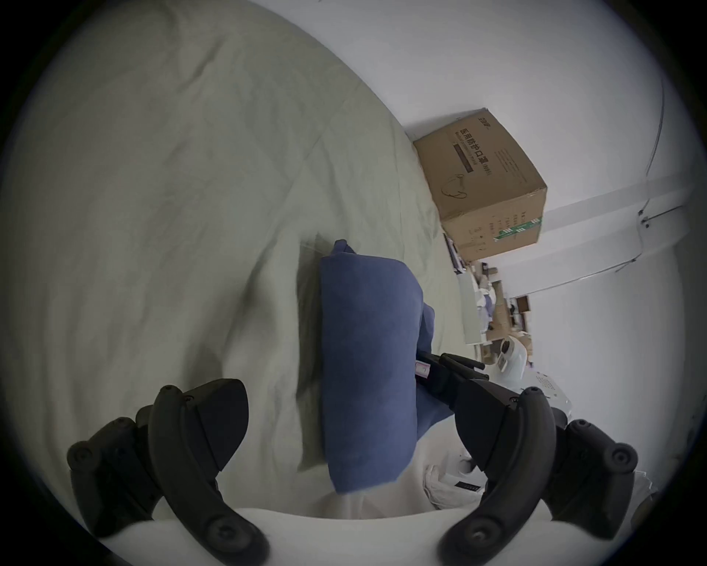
The photo places pixel (487, 252) at a depth of 1031 mm.
Depth-wise, of pixel (425, 156) and pixel (310, 111), the nearer is pixel (310, 111).
The Euclidean distance from pixel (310, 111) to pixel (487, 252) measures 1150 mm.
A string stretched from pixel (506, 218) to pixel (449, 143) would measure 485 mm.
The Euclidean distance from pixel (425, 156) to pixel (271, 381) measures 1158 mm.
